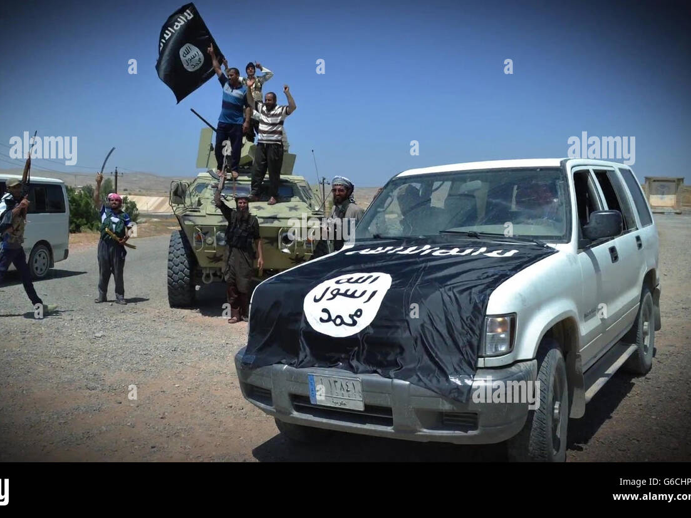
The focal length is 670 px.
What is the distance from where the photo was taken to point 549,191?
4.45 m

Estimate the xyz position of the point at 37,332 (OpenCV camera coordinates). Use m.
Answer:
(-3.45, 0.83, 7.43)

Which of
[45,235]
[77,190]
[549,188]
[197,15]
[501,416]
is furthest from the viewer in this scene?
[77,190]

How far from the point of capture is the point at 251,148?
417 inches

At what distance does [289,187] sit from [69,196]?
16822 mm

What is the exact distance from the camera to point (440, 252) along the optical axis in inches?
161

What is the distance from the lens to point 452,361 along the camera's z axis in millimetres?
3218

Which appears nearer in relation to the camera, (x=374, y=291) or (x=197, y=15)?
(x=374, y=291)

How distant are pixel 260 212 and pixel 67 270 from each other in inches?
275

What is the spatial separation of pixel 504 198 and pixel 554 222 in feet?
1.32

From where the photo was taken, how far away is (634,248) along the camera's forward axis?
5438mm

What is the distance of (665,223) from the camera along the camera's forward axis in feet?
83.7

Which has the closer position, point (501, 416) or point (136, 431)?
point (501, 416)

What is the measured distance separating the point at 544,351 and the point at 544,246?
31.0 inches

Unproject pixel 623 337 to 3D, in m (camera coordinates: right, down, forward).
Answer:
(2.29, 0.65, 5.64)

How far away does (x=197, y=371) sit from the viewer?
19.8 ft

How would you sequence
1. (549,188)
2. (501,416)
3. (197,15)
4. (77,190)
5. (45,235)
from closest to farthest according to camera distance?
(501,416) → (549,188) → (197,15) → (45,235) → (77,190)

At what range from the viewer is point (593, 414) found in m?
5.03

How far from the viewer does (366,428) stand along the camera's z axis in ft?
10.8

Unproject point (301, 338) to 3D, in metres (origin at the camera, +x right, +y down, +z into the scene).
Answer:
(-0.23, 0.42, 3.54)

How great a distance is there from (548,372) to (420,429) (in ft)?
2.51

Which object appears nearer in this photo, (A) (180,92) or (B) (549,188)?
(B) (549,188)

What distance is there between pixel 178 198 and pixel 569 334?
669 cm
